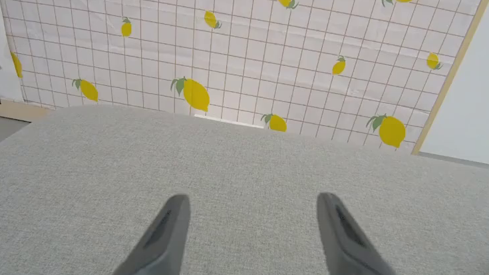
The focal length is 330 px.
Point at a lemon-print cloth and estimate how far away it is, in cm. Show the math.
Location: (287, 44)
Endpoints: (4, 4), (452, 62)
Apparent span = sqrt((452 - 4)**2 + (62 - 4)**2) = 452 px
Physical span ~ 125.2 cm
Distance from the camera = focal length * physical span / apparent span = 330 * 125.2 / 452 = 91.4 cm
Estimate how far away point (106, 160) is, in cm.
35.3
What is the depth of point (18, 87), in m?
1.067
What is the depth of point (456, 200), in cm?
37.1
